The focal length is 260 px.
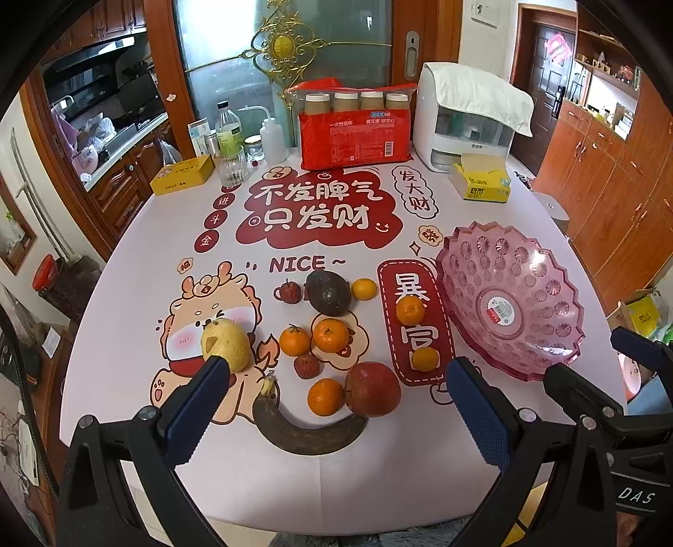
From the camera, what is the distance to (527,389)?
28.0cm

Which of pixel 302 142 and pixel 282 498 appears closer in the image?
pixel 282 498

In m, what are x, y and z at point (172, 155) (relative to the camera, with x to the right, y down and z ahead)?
(-1.226, -0.976, 1.488)

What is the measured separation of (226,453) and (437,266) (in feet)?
1.21

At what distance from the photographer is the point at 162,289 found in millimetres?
402

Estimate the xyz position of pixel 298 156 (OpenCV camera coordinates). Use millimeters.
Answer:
(-101, -364, 661)

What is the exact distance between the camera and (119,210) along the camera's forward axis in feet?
3.58

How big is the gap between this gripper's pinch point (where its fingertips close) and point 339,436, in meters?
0.18

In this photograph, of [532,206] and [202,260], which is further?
[532,206]

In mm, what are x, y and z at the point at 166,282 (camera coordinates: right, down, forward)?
(-316, -5, 412)

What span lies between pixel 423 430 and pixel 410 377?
2.87 inches

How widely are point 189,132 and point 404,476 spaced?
0.94 m

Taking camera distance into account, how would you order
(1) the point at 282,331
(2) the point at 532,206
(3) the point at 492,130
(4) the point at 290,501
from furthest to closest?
(2) the point at 532,206
(3) the point at 492,130
(1) the point at 282,331
(4) the point at 290,501

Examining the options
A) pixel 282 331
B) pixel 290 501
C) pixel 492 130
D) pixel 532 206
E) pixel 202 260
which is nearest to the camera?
pixel 290 501

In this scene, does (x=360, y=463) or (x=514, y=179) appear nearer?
(x=360, y=463)

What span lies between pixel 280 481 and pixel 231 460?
0.07m

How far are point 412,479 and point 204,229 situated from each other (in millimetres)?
568

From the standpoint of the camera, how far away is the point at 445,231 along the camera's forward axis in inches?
18.29

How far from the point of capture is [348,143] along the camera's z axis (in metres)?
0.55

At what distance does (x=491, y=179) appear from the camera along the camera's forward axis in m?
0.49

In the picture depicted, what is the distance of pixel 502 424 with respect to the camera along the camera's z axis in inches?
2.38

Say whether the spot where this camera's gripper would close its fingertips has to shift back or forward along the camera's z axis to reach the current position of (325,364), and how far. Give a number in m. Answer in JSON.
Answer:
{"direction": "forward", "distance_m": 0.195}

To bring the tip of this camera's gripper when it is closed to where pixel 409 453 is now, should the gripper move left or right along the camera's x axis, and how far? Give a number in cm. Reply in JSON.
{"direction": "right", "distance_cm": 8.8}

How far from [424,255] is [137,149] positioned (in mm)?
1834

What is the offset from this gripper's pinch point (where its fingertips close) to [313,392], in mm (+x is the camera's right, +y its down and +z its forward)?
(-23, 84, 139)

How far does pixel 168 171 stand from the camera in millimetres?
594

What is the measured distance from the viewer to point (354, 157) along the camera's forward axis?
584 mm
